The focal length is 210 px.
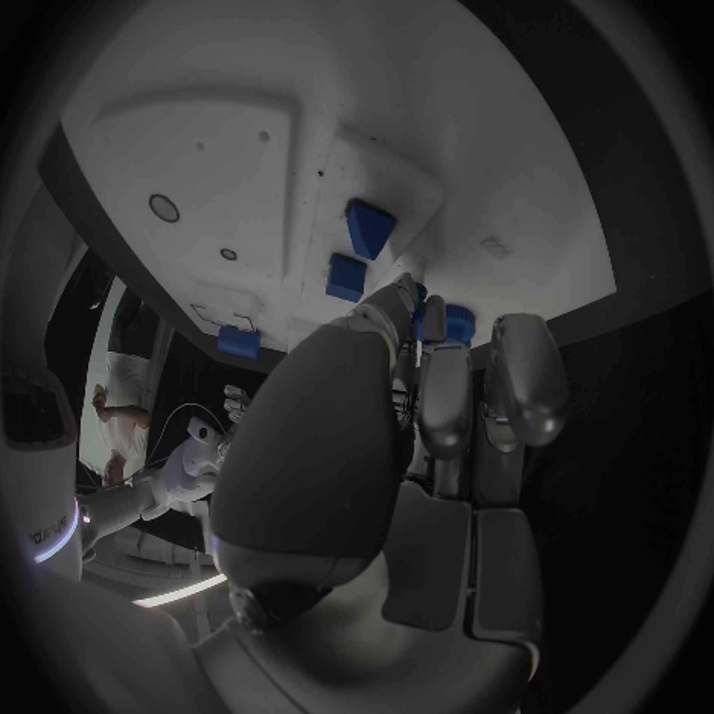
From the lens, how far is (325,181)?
0.253 ft

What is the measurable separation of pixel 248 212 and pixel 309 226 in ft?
0.117

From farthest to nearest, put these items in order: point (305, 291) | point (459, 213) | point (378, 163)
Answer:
point (305, 291), point (459, 213), point (378, 163)

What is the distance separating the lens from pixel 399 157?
7.1 cm

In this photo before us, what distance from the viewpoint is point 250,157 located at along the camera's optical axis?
0.212 feet

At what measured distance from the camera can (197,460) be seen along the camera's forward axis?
0.332 meters

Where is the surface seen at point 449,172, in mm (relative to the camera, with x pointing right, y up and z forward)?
(40, 65, 72)

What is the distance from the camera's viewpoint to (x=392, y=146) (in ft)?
0.222

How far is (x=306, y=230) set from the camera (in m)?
0.115

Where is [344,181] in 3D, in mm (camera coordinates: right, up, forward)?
(-6, 60, 76)

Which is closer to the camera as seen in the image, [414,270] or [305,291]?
[414,270]

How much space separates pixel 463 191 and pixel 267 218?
0.100 m

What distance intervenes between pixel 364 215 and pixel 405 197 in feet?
0.063

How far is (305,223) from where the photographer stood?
109mm

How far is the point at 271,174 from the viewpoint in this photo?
0.073 meters

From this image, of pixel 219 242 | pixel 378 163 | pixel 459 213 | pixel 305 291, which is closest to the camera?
pixel 378 163

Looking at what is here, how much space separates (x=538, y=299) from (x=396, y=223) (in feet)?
0.445

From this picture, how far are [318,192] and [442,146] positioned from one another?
60 millimetres

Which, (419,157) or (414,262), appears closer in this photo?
(419,157)

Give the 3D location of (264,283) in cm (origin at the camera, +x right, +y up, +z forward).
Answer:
(-8.4, 5.3, 17.2)

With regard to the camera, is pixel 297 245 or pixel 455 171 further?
pixel 297 245

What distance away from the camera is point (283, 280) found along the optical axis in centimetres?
16.5

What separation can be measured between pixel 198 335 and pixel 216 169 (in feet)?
1.457
